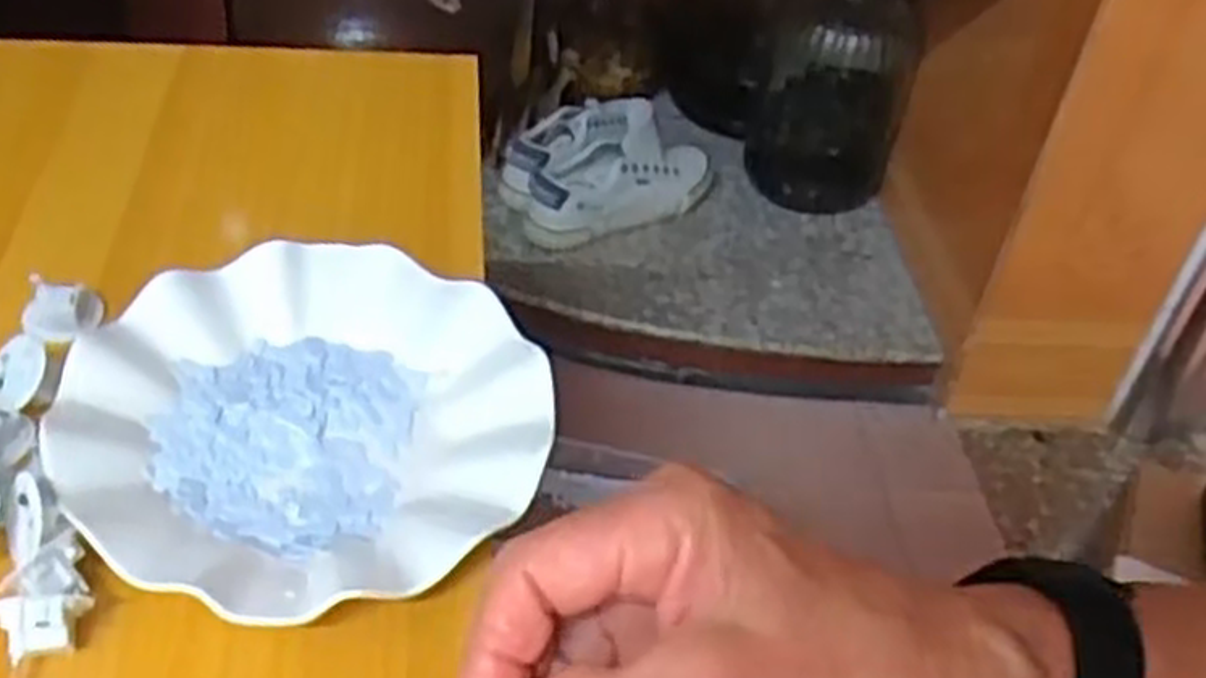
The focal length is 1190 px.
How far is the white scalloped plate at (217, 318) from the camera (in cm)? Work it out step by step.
Edges: (40, 435), (553, 435)
Real size ≈ 19.6 cm
Apparent size = 553 - 40 = 513 px
Depth = focal length * real size / apparent size = 1190 * 19.6 / 513 = 45.5 cm
